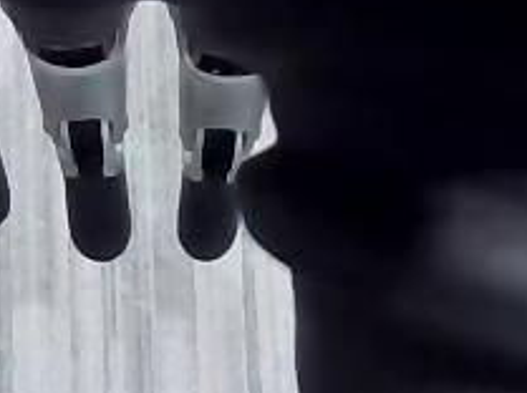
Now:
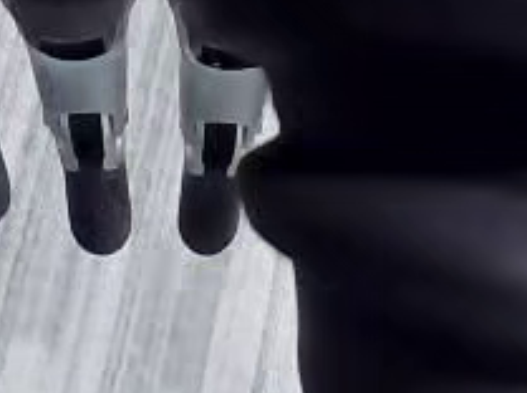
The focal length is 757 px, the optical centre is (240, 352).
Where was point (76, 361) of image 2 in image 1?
[77, 311]
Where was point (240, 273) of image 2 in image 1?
hidden
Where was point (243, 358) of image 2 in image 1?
[229, 271]
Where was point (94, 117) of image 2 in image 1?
on the gripper
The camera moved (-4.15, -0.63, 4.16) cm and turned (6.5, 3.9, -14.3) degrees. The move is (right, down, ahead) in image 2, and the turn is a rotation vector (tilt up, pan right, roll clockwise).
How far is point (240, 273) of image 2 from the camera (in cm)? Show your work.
Match in image 1: hidden, so can't triangulate
Estimated depth ≈ 53.1 cm
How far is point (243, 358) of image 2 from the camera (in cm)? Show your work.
Match in image 1: (229, 271)
Lens distortion: small
With the camera's turn undone = (229, 271) rotated by (-6.5, -3.9, 14.3) degrees = (188, 350)
Disparity in x = 188 - 243 = -55 px
Pixels from centre = 188 - 240 = -52 px
Depth = (focal length × move right - pixels from centre × move ahead) / disparity = (757 × (-4.15) - (-52) × 4.16) / (-55) = (-3141.55 - (-216.32)) / (-55) = -2925.23 / (-55) = 53.2 cm
